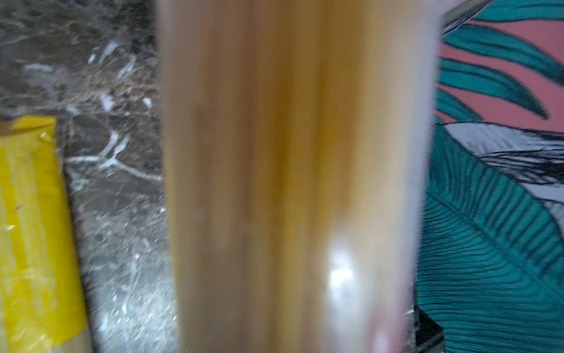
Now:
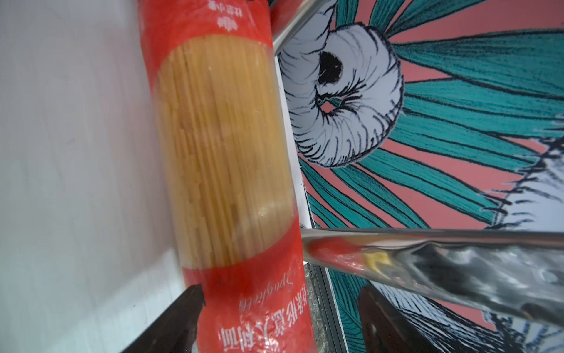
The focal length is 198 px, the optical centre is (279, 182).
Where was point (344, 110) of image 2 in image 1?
out of view
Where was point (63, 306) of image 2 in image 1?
out of view
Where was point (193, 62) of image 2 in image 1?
out of view
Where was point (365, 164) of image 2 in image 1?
[482, 17]
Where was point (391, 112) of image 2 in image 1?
out of view
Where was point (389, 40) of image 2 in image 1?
out of view
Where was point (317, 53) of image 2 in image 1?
out of view
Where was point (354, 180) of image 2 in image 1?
[465, 39]
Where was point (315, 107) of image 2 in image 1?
out of view
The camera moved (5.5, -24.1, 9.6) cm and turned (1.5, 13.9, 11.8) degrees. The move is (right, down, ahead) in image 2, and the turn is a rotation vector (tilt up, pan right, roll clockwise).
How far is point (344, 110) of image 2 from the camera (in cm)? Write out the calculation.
Match in image 1: out of view, so can't triangulate
Depth ~ 25.6 cm
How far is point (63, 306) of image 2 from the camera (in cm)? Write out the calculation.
Match in image 1: out of view, so can't triangulate
Depth ~ 9.1 cm
